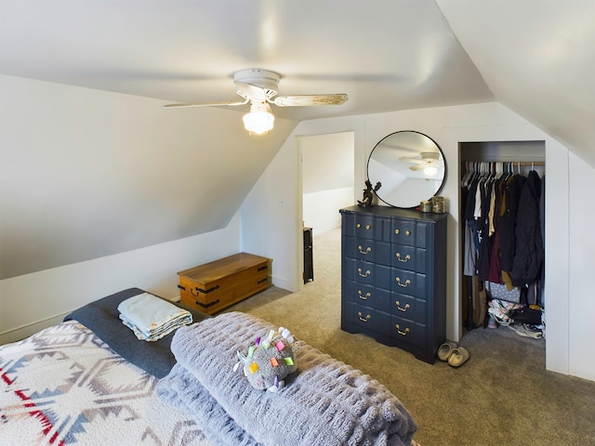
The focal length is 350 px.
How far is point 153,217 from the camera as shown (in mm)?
3414

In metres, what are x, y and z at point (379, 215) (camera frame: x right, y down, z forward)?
(0.69, -0.07, 2.92)

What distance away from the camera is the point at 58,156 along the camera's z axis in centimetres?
218

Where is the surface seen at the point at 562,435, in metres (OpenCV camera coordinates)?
(1.53, 1.23, 2.02)

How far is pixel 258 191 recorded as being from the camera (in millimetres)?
4316

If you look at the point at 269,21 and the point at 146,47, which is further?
the point at 146,47

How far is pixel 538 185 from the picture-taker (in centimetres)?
275

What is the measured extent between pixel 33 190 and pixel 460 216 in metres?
3.22

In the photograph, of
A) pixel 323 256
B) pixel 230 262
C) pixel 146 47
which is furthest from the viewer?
pixel 323 256

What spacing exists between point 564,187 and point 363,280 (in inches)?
64.3

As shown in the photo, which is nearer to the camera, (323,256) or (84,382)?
(84,382)

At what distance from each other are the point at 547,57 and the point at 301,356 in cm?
120

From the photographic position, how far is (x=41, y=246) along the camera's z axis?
2.78m

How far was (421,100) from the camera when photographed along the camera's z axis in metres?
2.62

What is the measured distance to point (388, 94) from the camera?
92.7 inches

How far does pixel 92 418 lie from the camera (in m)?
1.33

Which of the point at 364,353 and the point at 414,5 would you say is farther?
the point at 364,353

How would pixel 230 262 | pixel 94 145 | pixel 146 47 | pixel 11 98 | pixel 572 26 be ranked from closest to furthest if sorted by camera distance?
pixel 572 26 → pixel 146 47 → pixel 11 98 → pixel 94 145 → pixel 230 262

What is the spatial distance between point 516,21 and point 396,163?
2.44 meters

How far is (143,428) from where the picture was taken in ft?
4.18

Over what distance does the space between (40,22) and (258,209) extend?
3286mm

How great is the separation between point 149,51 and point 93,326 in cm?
152

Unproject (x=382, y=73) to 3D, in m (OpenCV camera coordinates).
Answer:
(0.45, -0.78, 1.83)
